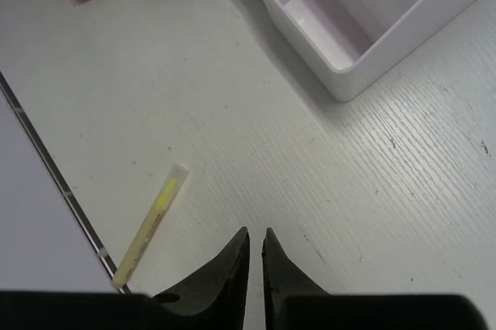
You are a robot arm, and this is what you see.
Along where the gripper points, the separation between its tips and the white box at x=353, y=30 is 0.173 m.
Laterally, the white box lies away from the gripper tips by 0.066 m to the right.
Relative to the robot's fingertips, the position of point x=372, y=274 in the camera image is lower.
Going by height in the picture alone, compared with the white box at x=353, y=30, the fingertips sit lower.
